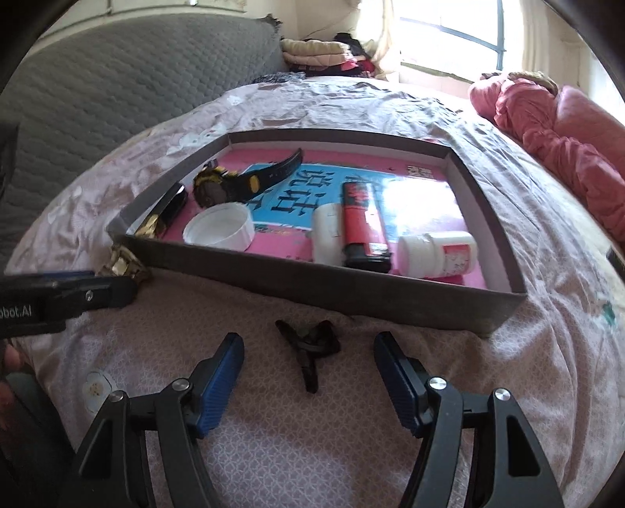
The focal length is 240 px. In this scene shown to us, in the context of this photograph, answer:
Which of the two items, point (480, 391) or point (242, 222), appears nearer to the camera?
point (480, 391)

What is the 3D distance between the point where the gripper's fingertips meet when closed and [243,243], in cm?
7.5

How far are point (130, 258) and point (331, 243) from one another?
143 mm

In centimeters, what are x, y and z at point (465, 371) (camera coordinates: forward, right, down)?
(10.1, 8.3, 5.2)

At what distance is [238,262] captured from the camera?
0.119 m

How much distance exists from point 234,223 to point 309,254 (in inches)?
2.22

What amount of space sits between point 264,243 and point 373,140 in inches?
7.82

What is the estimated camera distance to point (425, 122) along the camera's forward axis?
1.323ft

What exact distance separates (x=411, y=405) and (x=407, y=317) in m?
0.058

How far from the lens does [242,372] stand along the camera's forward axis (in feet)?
0.375

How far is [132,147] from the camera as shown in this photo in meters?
0.404

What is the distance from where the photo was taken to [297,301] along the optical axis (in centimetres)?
13.3

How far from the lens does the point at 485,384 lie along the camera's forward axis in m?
0.091

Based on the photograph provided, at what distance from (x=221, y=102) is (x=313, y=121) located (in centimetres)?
38.6

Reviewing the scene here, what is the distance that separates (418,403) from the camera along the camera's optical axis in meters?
0.065

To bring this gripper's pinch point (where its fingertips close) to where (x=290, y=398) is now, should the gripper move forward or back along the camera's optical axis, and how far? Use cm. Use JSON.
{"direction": "back", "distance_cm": 2.4}

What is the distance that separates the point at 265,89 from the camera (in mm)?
732

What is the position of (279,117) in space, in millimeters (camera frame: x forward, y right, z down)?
(431, -65, -332)

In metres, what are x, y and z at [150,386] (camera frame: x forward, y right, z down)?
(0.103, -0.090, 0.064)

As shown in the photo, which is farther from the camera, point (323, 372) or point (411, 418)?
point (323, 372)

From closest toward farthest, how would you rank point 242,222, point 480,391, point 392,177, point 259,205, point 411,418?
1. point 411,418
2. point 480,391
3. point 242,222
4. point 259,205
5. point 392,177

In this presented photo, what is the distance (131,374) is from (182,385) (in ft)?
0.248

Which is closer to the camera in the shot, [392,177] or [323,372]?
[323,372]

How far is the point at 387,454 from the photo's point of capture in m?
0.082

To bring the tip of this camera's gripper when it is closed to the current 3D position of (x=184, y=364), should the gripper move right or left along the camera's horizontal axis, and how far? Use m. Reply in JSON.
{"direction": "left", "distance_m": 0.071}

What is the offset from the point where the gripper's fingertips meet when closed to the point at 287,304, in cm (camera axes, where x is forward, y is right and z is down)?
(0.4, -1.4, -1.9)

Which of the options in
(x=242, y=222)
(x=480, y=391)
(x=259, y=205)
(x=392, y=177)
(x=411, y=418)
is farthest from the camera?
(x=392, y=177)
